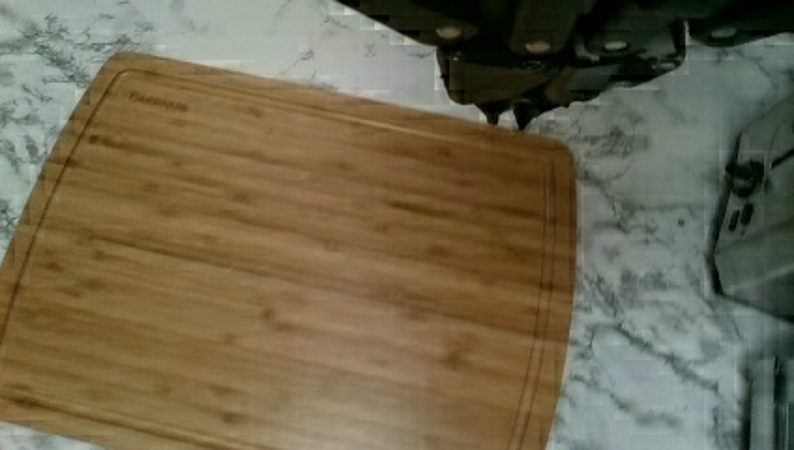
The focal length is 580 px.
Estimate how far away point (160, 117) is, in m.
0.469
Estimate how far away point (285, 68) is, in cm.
50.6
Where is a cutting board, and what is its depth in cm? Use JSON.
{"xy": [281, 261], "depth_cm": 43.6}
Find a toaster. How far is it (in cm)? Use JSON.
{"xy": [759, 233], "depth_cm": 38.7}
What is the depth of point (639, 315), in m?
0.448
